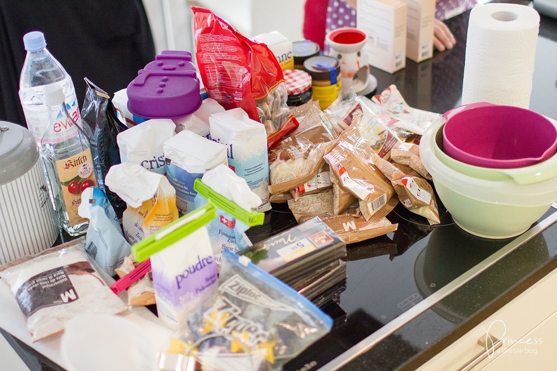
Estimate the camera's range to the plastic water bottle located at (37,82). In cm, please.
That's 143.8cm.
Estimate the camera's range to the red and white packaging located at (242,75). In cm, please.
That's 146.7cm.
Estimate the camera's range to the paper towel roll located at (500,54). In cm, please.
That's 147.9cm.
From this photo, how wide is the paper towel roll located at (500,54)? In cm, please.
About 12.0cm, judging by the image.
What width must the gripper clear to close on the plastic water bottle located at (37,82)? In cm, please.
It measures about 9.1cm.
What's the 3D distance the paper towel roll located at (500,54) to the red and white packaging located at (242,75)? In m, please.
Close to 0.463m.
